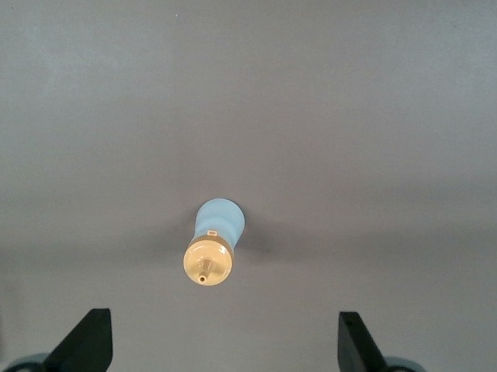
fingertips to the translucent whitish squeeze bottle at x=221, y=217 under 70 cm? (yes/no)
yes
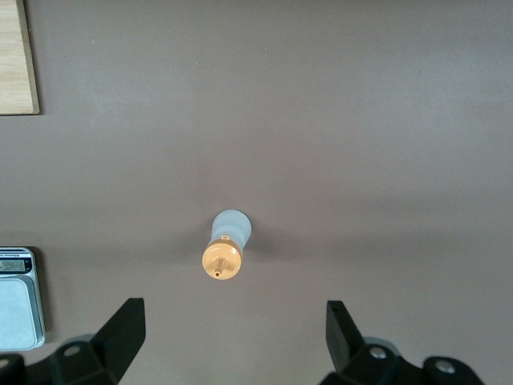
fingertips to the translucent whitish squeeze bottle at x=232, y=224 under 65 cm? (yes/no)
yes
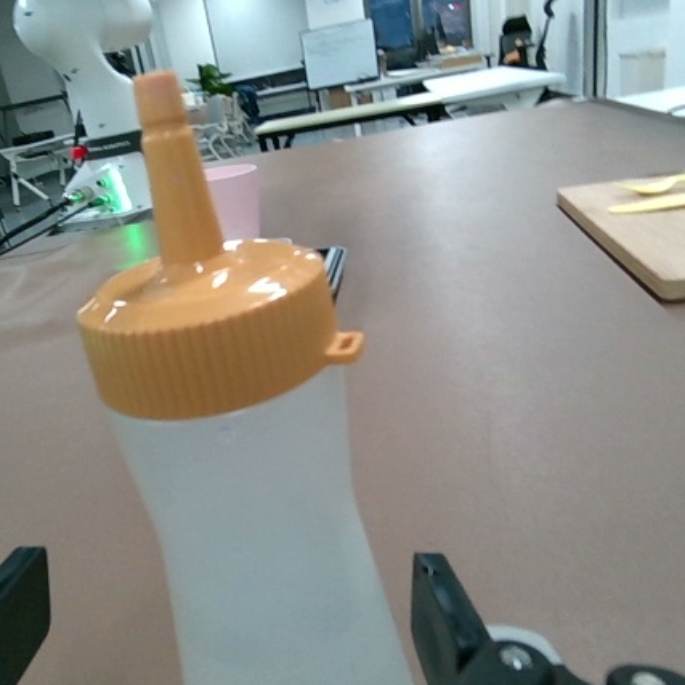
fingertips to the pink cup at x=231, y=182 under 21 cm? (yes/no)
no
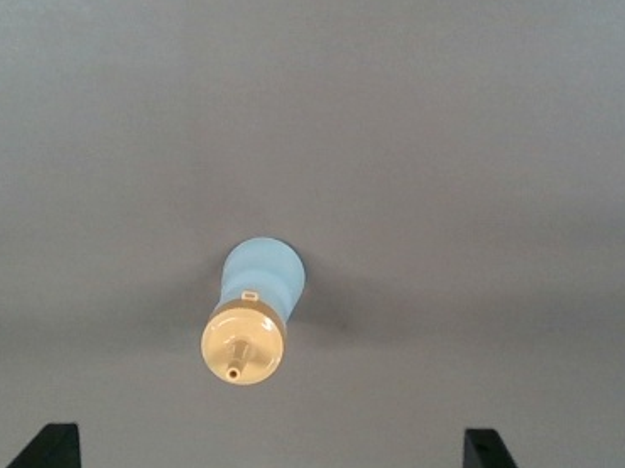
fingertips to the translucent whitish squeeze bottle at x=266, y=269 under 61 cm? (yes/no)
yes
